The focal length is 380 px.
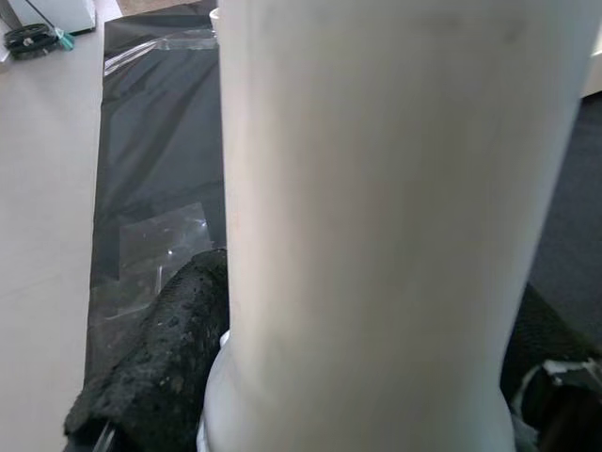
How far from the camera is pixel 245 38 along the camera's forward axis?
0.173ft

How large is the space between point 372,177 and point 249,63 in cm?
2.4

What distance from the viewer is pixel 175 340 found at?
0.201ft

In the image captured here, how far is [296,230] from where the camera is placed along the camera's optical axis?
56mm

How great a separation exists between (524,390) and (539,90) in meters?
0.048

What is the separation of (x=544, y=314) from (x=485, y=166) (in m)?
0.034

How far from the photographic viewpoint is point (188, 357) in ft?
0.201

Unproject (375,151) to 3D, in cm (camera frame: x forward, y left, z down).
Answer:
(4.9, -0.9, -1.0)

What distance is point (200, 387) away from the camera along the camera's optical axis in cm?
6.3

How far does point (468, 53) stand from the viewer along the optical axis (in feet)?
0.150

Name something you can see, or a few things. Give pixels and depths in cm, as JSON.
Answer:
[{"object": "leg", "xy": [375, 216], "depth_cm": 5.2}]

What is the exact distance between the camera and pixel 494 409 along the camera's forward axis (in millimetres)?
67

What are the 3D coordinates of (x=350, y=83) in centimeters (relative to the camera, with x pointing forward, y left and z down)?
(4.7, -0.6, -1.8)

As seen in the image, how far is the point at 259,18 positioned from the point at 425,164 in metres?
0.029

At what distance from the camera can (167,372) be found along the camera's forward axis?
0.059 metres
